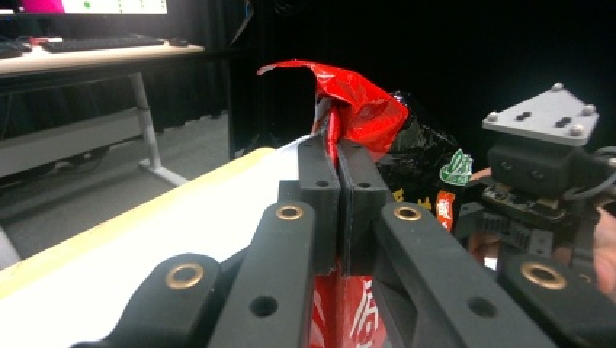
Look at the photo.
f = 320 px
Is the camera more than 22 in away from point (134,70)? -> yes
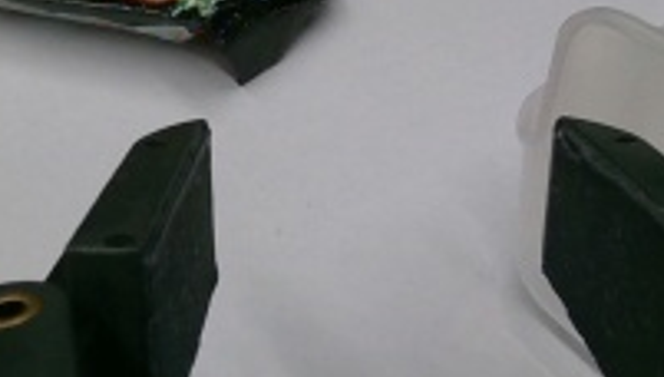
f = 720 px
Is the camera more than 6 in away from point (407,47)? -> yes
